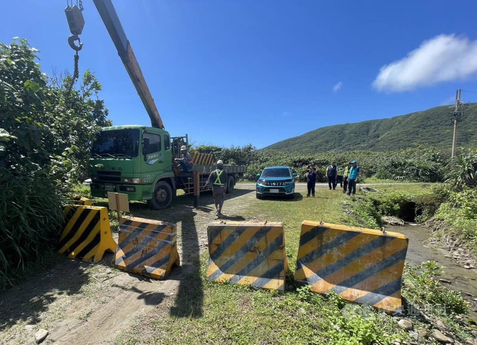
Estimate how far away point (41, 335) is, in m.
2.375
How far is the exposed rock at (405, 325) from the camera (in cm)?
257.6
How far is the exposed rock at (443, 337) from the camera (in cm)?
252.3
